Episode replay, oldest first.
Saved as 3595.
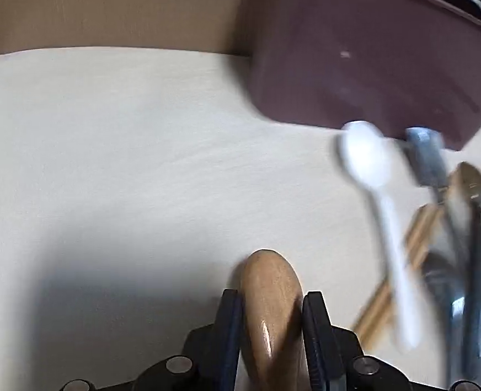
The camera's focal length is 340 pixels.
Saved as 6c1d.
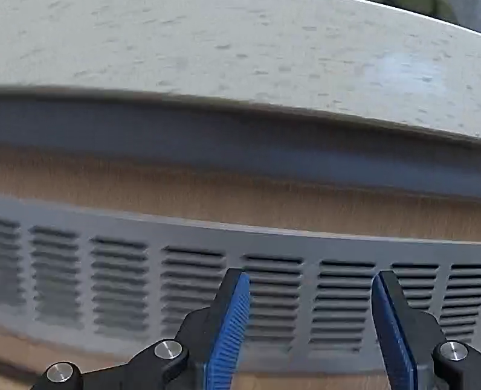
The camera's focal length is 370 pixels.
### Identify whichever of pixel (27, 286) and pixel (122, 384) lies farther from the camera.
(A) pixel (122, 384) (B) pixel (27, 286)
B

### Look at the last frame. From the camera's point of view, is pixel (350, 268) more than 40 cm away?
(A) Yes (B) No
B

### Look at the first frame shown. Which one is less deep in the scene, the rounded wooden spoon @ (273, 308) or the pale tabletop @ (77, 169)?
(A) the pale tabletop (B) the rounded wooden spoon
B

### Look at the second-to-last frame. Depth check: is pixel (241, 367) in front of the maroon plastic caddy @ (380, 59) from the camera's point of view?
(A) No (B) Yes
B

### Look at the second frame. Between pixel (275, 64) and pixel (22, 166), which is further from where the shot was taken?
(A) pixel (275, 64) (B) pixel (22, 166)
B

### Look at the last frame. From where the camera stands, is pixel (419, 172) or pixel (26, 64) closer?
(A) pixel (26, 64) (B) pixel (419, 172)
A

